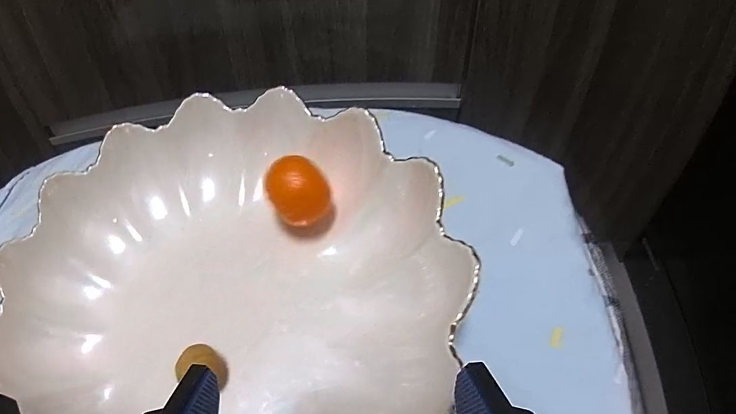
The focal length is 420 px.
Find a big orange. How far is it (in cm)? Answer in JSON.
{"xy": [297, 188], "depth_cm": 23.8}
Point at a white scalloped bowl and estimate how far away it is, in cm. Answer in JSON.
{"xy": [162, 249], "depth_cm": 27.2}
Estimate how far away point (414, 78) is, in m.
0.45
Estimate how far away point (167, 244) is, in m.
0.27
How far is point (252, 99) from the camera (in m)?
0.46
